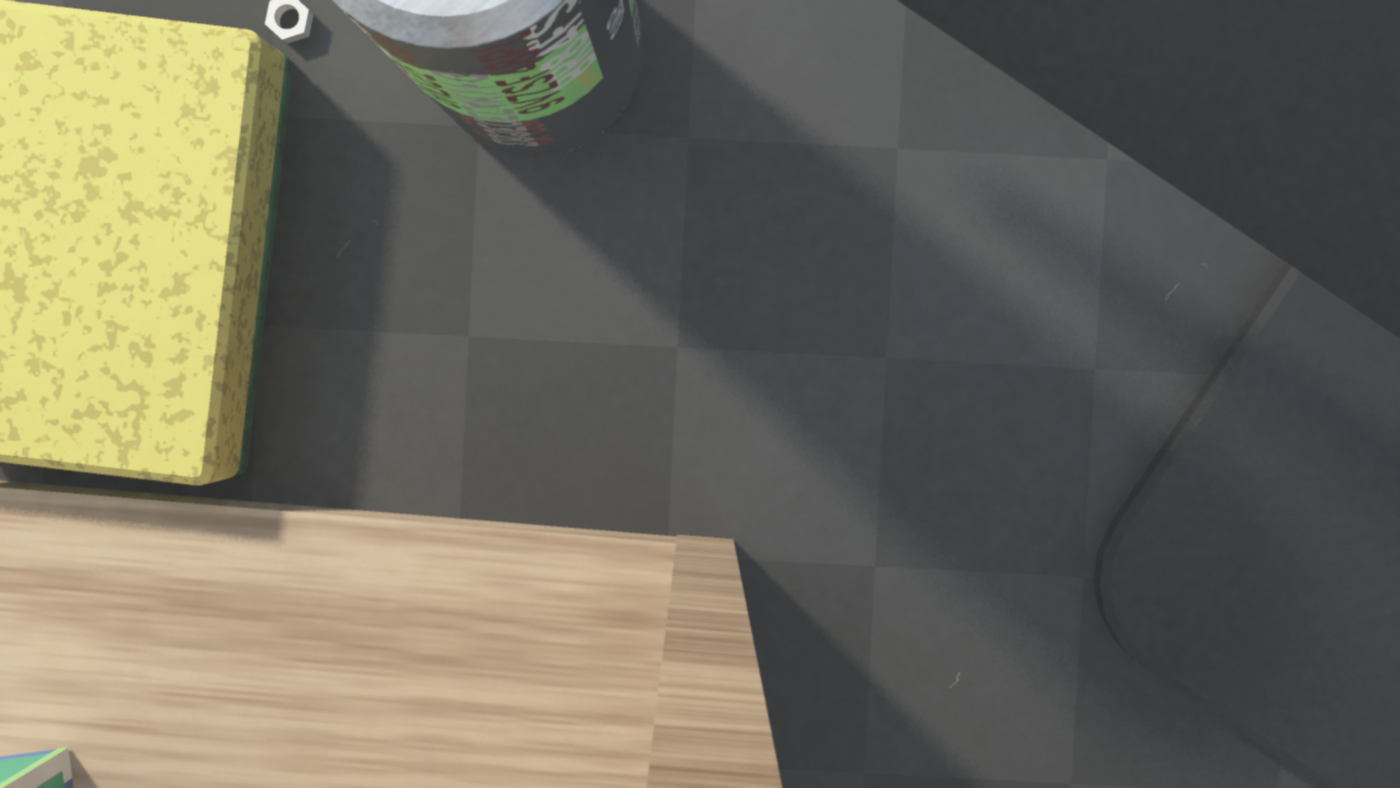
Tell me the distance from the camera to the nut at pixel (298,29).
[a] 359 mm
[b] 628 mm
[a]
From this vantage point, how far off is the spot at (1310,290)?
[a] 356 mm
[b] 639 mm
[a]
Work out how far the spot at (505,5) is from the camera's viewpoint.
[a] 131 mm
[b] 42 mm
[c] 232 mm
[d] 74 mm
[c]
Between the nut at pixel (298,29) and the spot at (505,5), what's the distance?
[a] 95 mm
[b] 147 mm
[c] 228 mm
[b]
Not the pixel distance, the real one: how far is the spot at (123,350) from the spot at (18,595)?
[a] 122 mm
[b] 39 mm
[c] 69 mm
[c]
Estimate how far from the lens the spot at (933,779) is.
[a] 247 mm
[b] 369 mm
[b]
What's the distance to the spot at (582,111) from the camera position?
[a] 117 mm
[b] 194 mm
[c] 322 mm
[d] 533 mm
[c]
What's the camera depth reading for the spot at (18,595)?
[a] 353 mm
[b] 712 mm
[a]
